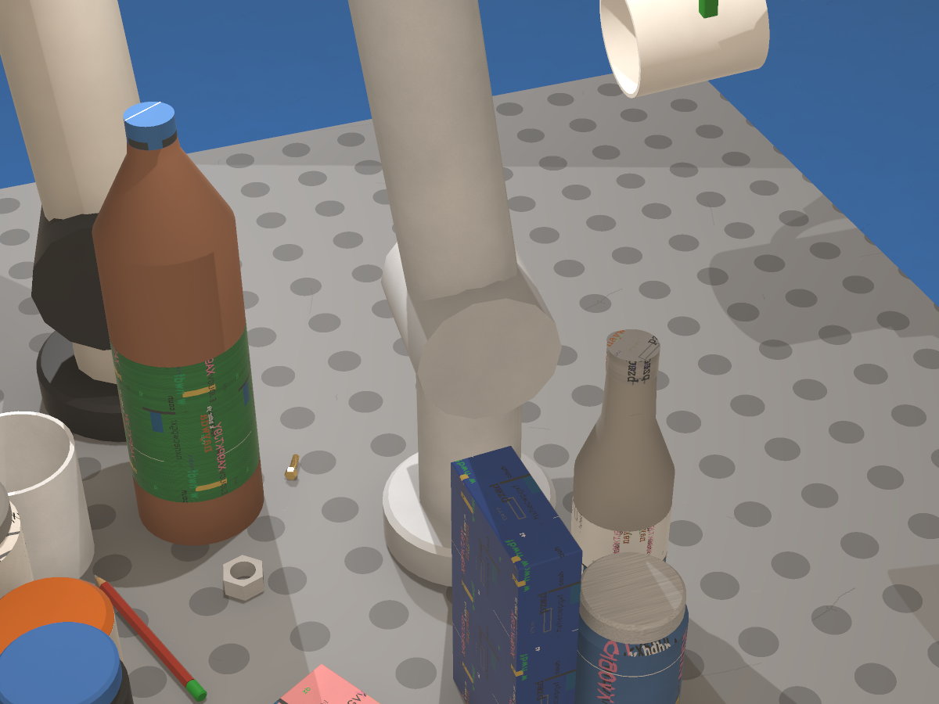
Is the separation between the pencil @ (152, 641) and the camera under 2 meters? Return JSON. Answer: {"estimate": true}
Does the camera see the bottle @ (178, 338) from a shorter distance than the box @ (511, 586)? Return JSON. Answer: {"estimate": false}
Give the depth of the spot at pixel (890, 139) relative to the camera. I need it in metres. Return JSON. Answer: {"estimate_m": 3.155}
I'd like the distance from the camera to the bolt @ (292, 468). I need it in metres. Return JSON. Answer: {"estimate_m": 1.198}
